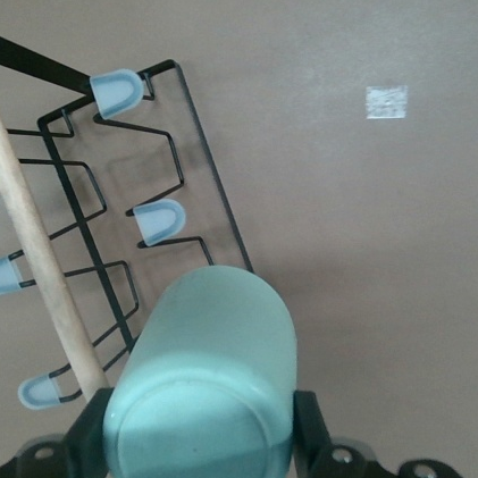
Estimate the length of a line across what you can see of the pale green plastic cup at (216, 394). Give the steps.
Physical size ≈ 5.5 cm
Opposite edges: (116, 388), (292, 400)
Apparent size = sqrt((292 - 116)^2 + (400 - 388)^2) = 176 px
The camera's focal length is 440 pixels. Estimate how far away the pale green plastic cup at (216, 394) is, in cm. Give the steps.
Depth = focal length * physical size / apparent size = 440 * 5.5 / 176 = 13.8 cm
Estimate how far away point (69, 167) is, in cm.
38.2
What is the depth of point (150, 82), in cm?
35.9
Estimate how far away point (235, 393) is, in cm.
12.8
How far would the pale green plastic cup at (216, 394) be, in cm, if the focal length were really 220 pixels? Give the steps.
Depth = focal length * physical size / apparent size = 220 * 5.5 / 176 = 6.9 cm
